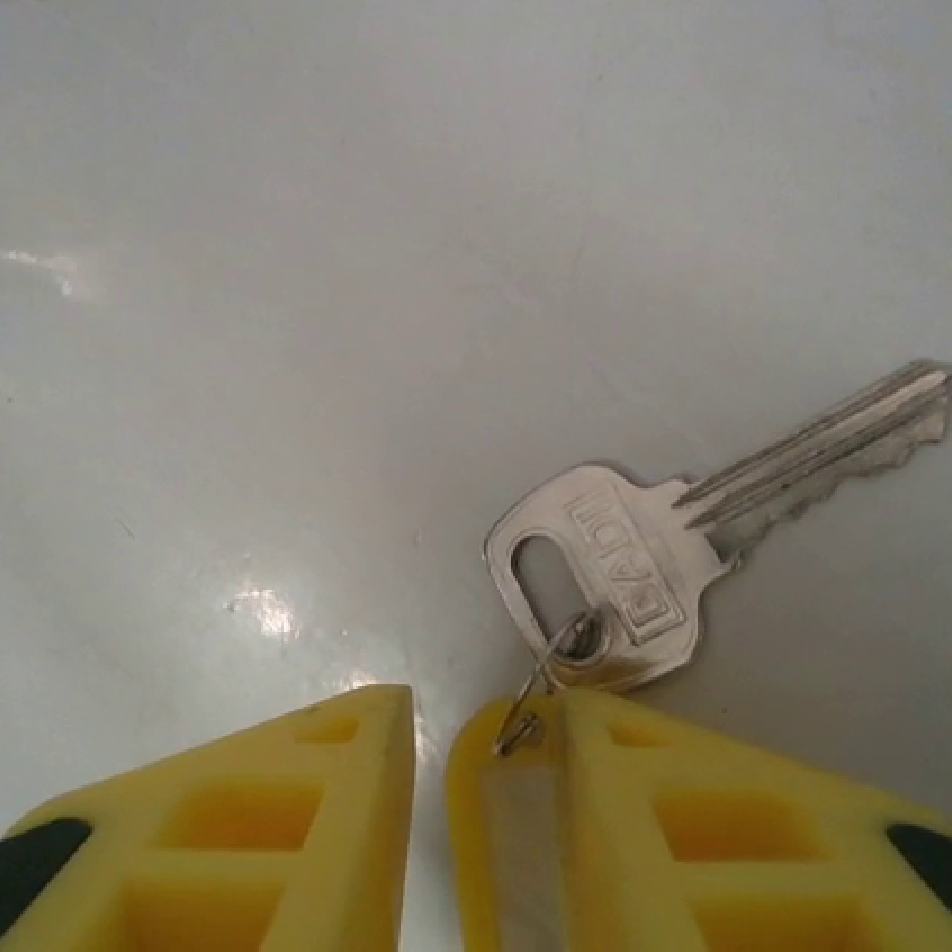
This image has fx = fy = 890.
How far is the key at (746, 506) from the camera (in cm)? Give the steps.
Real size ≈ 5.2 cm
Endpoints: (516, 622), (951, 404)
Size in the image = sqrt((951 - 516)^2 + (622 - 404)^2) = 487 px
Distance = focal length * real size / size in the image = 890 * 5.2 / 487 = 9.5 cm
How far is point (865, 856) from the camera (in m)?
0.06
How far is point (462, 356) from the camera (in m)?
0.11
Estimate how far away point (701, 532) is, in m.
0.10
